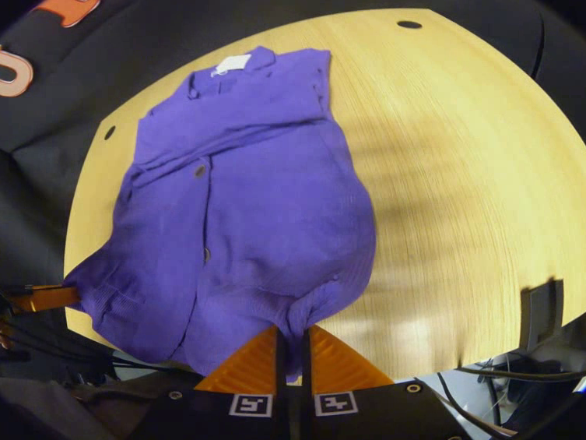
From the camera's point of view, how much farther is pixel (240, 124) than pixel (453, 316), in cm?
roughly 11.1 cm
What depth does the camera see pixel (341, 196) at, in cm?
roughly 24.0 cm
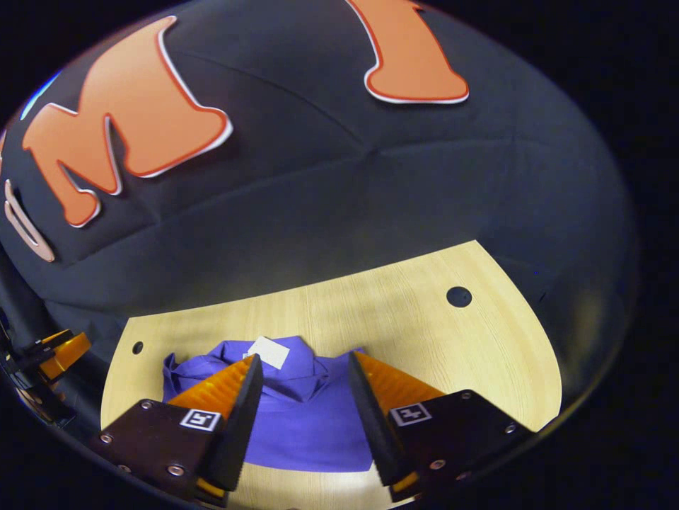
What depth does the camera see pixel (274, 370) at, in cm?
roughly 33.5 cm
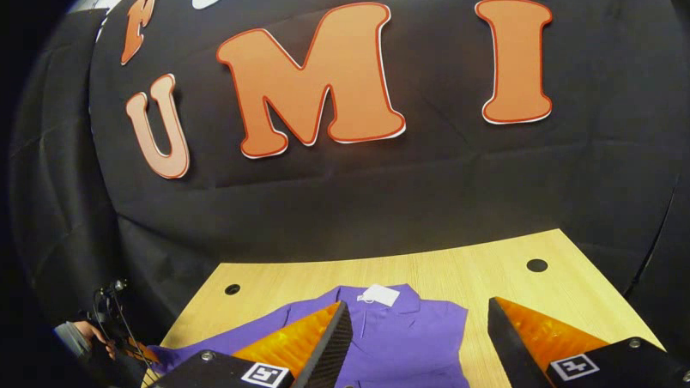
What depth does the camera see pixel (373, 96) at, in cm?
roughly 48.0 cm
